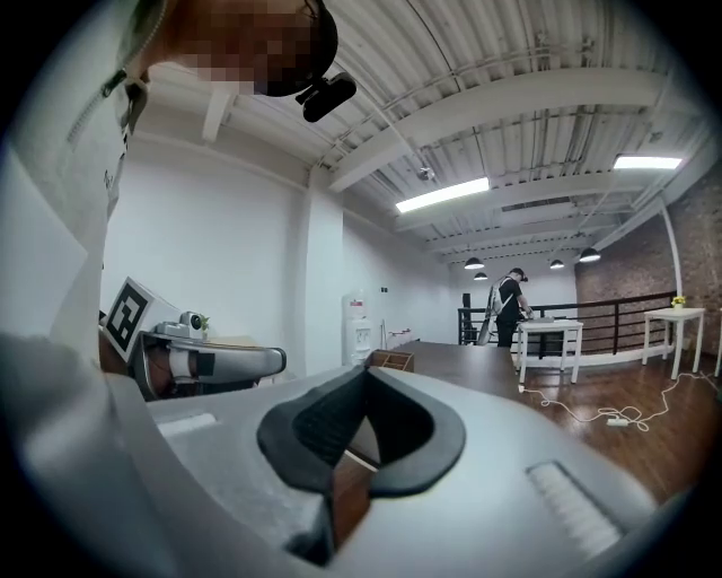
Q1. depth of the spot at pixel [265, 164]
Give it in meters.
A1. about 1.03 m

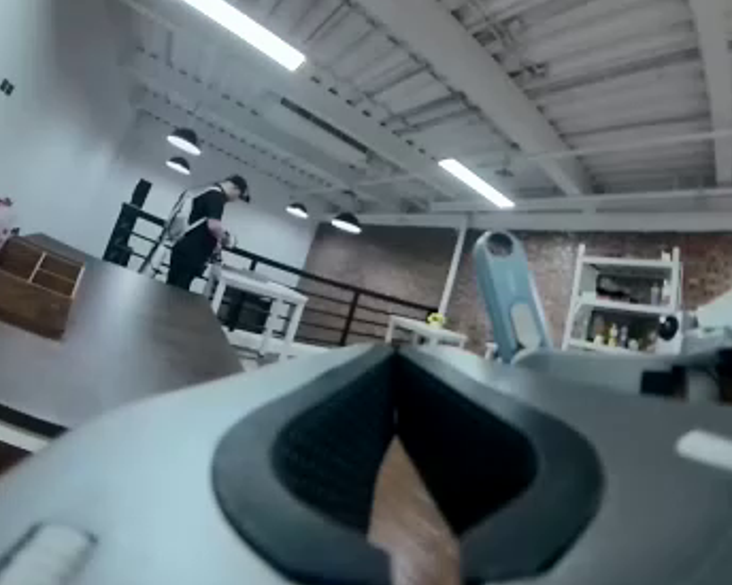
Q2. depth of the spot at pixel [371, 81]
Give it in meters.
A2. about 1.75 m

